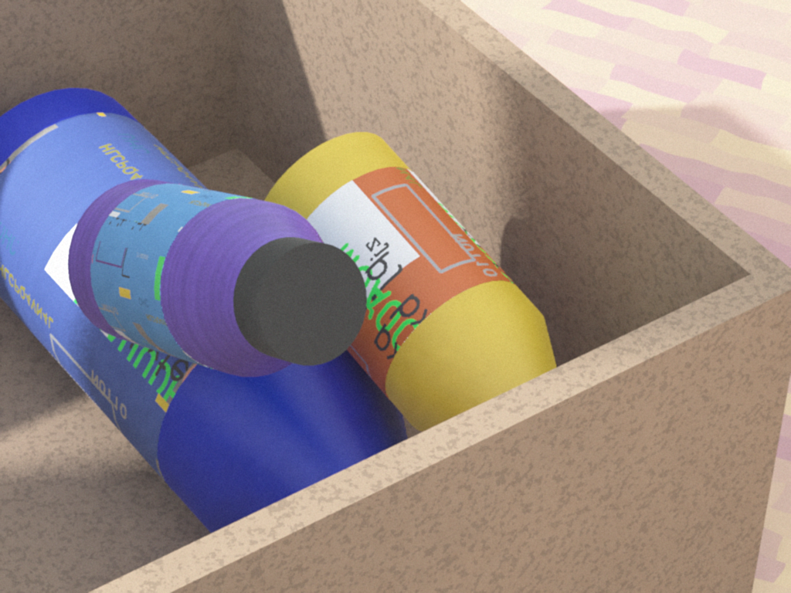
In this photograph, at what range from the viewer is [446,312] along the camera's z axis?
0.681m

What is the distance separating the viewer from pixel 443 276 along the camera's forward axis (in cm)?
68.7

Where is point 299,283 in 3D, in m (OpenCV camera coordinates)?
(-0.023, -0.003, 0.631)

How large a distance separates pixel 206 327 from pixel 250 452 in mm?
67

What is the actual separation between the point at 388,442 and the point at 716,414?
3.62 inches

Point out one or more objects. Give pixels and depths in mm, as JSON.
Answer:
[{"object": "bottle", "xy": [417, 283], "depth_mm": 687}]

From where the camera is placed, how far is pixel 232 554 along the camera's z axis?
0.587 metres

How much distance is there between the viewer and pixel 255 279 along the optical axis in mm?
629

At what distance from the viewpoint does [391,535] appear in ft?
2.021

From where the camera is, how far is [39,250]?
29.97 inches

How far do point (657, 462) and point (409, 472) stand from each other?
0.290 ft

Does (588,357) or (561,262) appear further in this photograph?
(561,262)

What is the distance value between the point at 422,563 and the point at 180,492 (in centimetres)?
11.5

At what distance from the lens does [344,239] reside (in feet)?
2.291

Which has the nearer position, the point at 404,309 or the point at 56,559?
the point at 404,309

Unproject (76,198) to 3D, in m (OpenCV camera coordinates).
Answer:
(-0.092, -0.029, 0.761)

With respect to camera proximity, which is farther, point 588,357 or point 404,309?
point 404,309

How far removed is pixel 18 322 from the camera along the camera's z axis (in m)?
0.816
